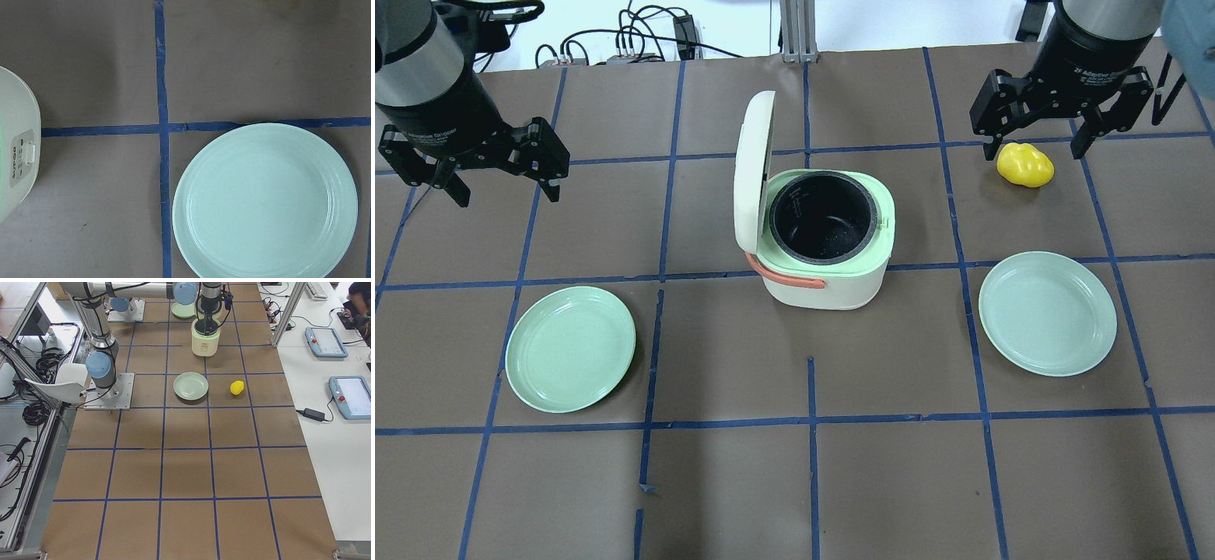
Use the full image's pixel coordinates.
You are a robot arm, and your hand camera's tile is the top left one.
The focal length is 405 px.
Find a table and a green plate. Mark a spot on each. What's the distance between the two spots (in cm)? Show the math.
Table: pixel (85, 14), depth ≈ 43.0 cm
Green plate: pixel (265, 211), depth ≈ 45.7 cm
Offset in the image plane ≈ 29.2 cm
Depth offset = 45.7 − 43.0 = 2.7 cm
Distance = √(offset in the image plane² + depth offset²) = √(29.2² + 2.7²) = 29.3 cm
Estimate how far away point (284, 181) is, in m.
0.450
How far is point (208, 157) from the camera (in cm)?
43.7
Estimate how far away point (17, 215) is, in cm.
47.0
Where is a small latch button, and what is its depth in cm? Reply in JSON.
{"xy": [30, 153], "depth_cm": 38.4}
